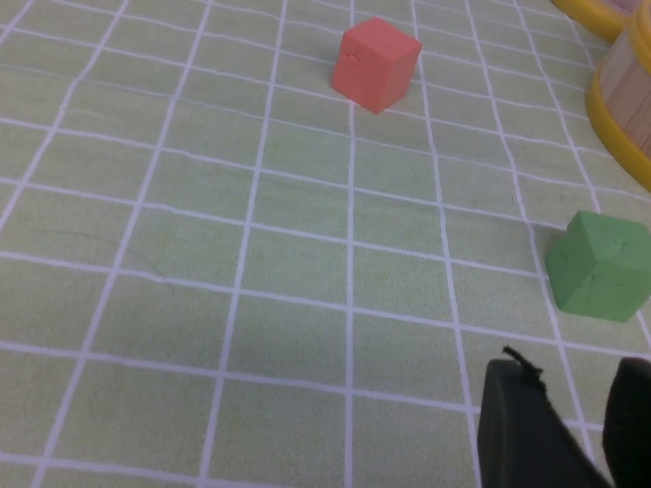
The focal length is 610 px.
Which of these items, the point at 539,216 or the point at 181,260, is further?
the point at 539,216

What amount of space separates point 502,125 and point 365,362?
0.686ft

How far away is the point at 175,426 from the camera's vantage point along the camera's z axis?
206mm

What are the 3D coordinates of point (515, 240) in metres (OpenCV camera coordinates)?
(0.097, -0.002, 0.310)

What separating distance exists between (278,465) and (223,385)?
1.38 inches

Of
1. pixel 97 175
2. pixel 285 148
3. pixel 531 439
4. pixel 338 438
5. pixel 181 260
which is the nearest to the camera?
pixel 531 439

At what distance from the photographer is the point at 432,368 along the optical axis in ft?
0.81

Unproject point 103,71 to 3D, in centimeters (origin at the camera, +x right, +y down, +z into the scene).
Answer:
(-11.8, -9.1, 32.9)

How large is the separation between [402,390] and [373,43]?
0.20 metres

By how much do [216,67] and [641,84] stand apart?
0.829 feet

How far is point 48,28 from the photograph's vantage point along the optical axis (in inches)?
13.56

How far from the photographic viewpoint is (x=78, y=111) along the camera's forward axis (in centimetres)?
30.2

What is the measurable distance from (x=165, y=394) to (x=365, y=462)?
0.240ft

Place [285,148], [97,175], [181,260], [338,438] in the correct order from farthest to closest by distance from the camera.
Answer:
[285,148] > [97,175] > [181,260] > [338,438]

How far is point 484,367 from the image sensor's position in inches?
9.93

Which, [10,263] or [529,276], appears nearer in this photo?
[10,263]

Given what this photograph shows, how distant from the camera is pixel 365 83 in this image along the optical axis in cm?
35.2

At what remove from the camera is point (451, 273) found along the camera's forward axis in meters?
0.28

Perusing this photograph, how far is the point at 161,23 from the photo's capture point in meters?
0.37

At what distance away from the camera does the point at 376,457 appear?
215 millimetres

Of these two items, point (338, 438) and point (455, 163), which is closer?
point (338, 438)

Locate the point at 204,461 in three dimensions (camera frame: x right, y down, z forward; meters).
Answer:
(-0.040, 0.071, 0.201)

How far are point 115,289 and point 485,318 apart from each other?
6.16 inches
